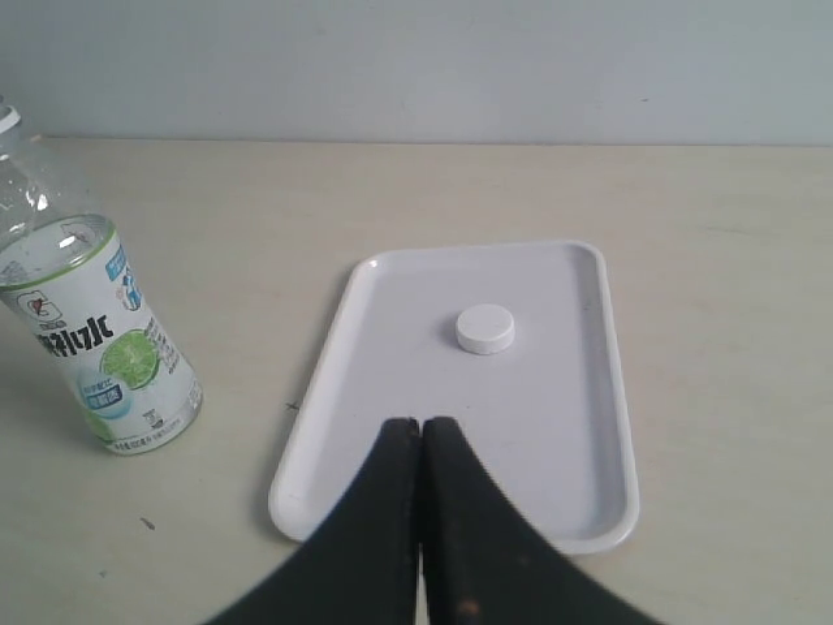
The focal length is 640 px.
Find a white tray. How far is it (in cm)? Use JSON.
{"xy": [539, 409], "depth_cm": 38.8}
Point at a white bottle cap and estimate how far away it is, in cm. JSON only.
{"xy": [484, 324], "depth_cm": 43.8}
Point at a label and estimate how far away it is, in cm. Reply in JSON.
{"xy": [87, 313], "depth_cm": 34.2}
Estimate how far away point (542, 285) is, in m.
0.480
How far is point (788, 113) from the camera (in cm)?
56.8
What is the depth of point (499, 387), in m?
0.408
